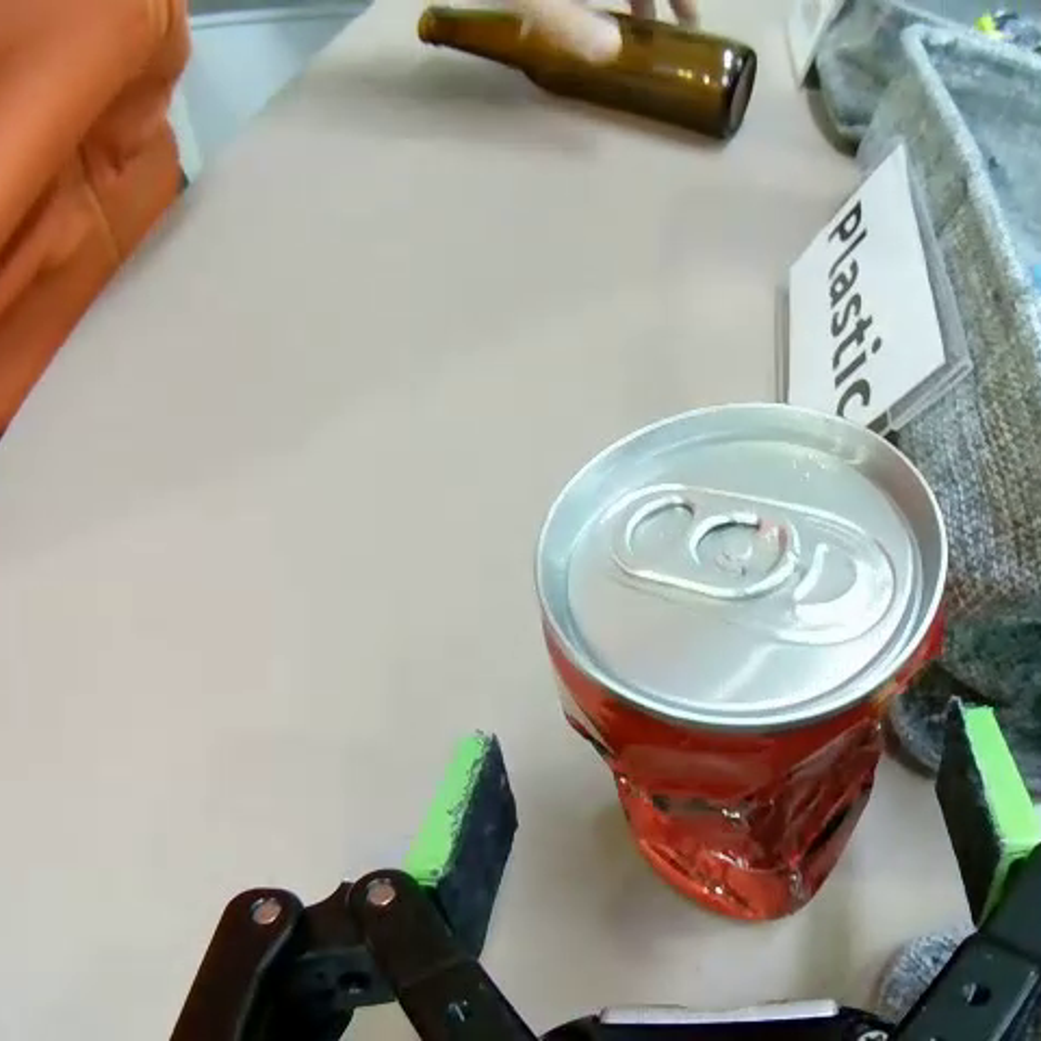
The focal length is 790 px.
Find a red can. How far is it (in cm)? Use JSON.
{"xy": [740, 653], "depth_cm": 8.7}
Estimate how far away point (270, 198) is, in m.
0.329
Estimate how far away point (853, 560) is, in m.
0.093
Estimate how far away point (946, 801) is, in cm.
12.2
